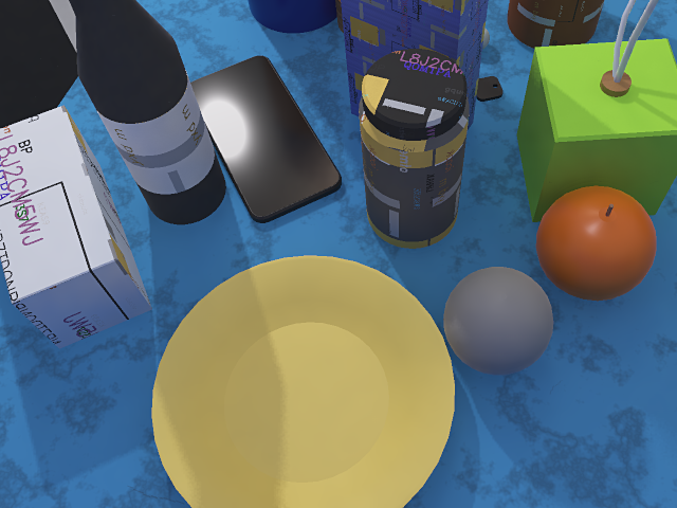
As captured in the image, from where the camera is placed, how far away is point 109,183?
1.876ft

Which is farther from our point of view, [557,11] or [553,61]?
[557,11]

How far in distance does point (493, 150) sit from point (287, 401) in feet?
0.805

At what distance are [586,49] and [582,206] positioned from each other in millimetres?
108

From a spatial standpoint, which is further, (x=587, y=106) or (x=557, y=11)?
(x=557, y=11)

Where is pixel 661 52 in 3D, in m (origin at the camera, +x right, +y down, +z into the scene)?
(0.208, -0.130, 0.471)

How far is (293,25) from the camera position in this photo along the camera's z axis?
0.629 m

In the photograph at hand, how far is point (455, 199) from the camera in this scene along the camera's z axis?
490mm

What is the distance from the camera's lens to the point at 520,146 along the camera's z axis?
549 mm

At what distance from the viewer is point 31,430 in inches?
18.86

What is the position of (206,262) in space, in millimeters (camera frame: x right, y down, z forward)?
(-94, 6, 530)

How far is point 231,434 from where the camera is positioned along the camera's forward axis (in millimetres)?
463

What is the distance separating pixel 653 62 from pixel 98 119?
418 mm

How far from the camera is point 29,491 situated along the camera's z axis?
1.508 ft

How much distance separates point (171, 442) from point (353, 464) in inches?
4.32

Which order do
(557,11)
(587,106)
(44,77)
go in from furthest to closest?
1. (44,77)
2. (557,11)
3. (587,106)

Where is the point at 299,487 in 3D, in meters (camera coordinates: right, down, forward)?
(-0.023, 0.139, 0.442)

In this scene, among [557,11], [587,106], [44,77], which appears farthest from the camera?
[44,77]

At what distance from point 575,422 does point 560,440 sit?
1.6cm

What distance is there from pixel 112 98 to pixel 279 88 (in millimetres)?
191

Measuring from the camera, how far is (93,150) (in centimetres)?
58.9

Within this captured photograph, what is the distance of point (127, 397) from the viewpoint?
485mm
